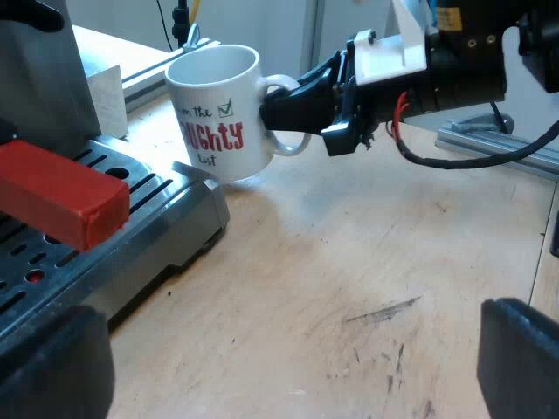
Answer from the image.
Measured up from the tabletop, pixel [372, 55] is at 15.5 cm.
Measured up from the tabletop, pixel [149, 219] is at 5.8 cm.
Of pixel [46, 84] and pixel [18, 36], pixel [46, 84] is lower.
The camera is 28.8 cm above the tabletop.
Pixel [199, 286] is 0.0 cm above the tabletop.
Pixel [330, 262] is 0.0 cm above the tabletop.
